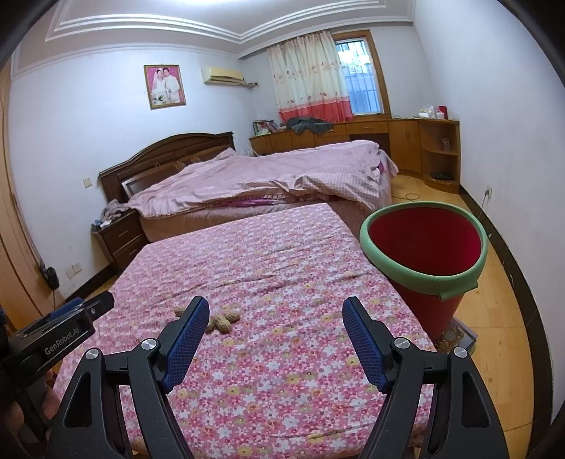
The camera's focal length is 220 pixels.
Input: I want to know how far the point at 345,105 is from the camera. [meters]
Output: 2.73
Input: Find the distance between the point at 120,155 and the camera. [meters]
Output: 1.66
Input: Can you estimate how far the point at 375,335 is from the point at 345,105 in meters?
Output: 3.53
